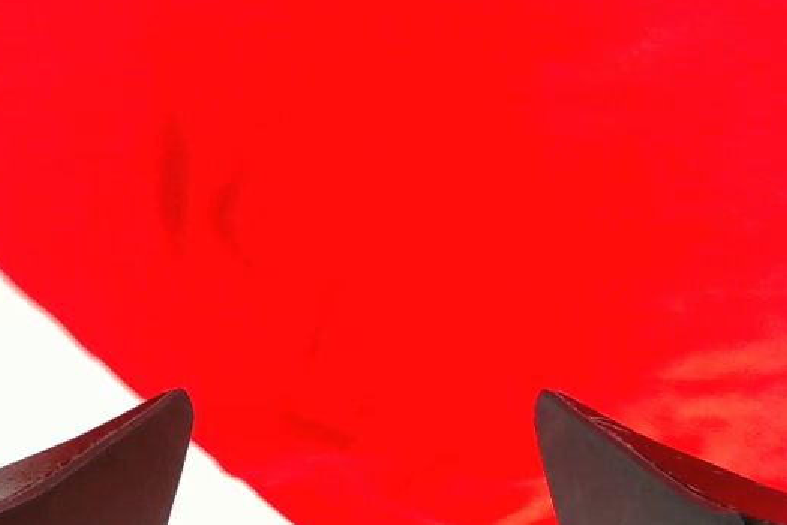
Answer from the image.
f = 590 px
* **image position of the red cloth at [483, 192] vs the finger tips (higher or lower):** Higher.
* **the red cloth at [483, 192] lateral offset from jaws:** 3.1 cm right.
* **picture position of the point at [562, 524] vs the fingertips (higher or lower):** Lower.
